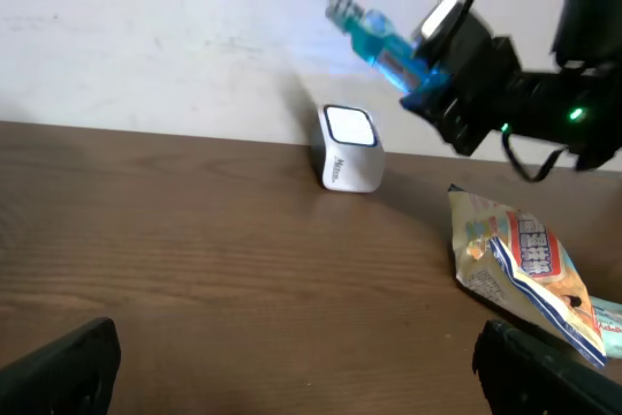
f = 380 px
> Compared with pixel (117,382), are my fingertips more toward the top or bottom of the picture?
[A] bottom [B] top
[B]
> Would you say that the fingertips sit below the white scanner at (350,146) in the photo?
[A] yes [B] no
[A]
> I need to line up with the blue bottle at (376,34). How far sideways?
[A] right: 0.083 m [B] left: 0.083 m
[A]
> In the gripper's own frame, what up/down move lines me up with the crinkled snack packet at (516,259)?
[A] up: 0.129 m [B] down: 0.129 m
[B]
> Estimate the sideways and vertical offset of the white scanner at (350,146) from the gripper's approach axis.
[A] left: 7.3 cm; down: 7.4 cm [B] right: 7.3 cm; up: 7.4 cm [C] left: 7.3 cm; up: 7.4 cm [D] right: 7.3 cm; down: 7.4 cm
[D]
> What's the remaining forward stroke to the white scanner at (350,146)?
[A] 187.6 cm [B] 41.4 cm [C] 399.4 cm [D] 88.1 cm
[B]
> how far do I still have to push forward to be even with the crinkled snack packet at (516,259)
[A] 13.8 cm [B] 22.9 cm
[B]
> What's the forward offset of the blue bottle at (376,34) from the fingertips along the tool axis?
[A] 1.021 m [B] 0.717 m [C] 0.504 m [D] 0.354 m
[D]
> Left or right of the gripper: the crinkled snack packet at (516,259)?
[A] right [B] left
[A]
